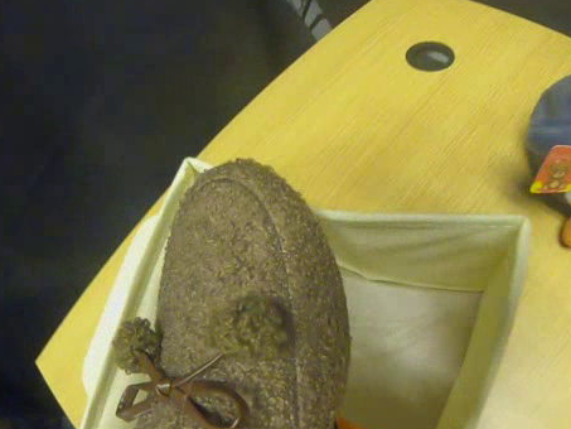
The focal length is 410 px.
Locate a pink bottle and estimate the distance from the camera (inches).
I can't answer that: there isn't a pink bottle in the photo.
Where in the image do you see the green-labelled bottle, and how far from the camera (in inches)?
This image doesn't seem to have a green-labelled bottle in it.
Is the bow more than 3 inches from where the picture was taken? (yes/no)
Yes.
